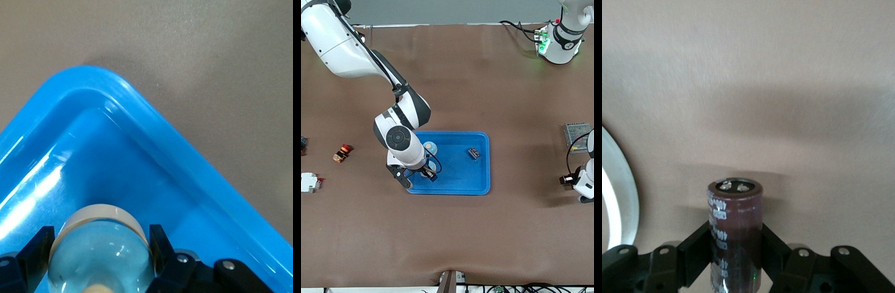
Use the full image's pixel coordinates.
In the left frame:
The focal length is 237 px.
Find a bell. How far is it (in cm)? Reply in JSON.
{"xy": [101, 250], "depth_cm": 11.4}
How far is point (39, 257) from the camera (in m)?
0.130
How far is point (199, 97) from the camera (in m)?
0.160
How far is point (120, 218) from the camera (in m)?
0.135
